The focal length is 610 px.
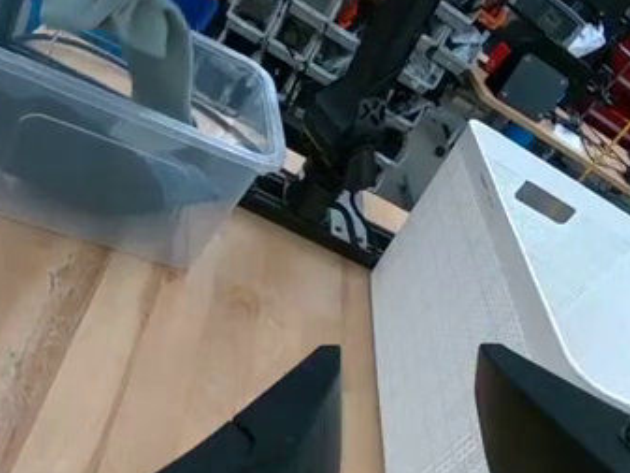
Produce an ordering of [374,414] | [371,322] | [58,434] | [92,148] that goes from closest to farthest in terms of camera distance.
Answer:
[58,434]
[92,148]
[374,414]
[371,322]

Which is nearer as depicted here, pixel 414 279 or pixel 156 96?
pixel 156 96

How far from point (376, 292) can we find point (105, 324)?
0.31m

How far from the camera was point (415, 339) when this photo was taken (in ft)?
1.80

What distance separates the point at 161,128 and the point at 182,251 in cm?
14.1

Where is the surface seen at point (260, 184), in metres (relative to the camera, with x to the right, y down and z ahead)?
(-0.062, -0.061, 0.722)

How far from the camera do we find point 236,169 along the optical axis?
0.49 m

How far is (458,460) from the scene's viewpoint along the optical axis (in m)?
0.42

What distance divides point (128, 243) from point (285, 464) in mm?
503

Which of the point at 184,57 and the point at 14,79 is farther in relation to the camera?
the point at 184,57

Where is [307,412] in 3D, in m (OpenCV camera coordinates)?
(-0.001, 0.022, 0.076)

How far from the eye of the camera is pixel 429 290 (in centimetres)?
56.2

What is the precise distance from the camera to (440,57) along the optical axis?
213.9 cm

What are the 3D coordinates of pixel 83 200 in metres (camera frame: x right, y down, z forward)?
(-0.187, -0.028, 0.502)

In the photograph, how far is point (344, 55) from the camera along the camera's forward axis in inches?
87.14

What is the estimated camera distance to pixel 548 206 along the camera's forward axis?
68.6 centimetres

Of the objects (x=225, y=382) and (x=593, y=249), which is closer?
(x=225, y=382)

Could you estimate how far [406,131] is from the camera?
2.35 m

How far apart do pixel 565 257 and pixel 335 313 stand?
0.986 feet

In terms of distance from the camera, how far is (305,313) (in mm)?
616

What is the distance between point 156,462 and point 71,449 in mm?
56

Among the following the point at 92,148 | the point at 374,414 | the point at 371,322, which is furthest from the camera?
the point at 371,322

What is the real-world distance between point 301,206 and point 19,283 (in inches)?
12.90
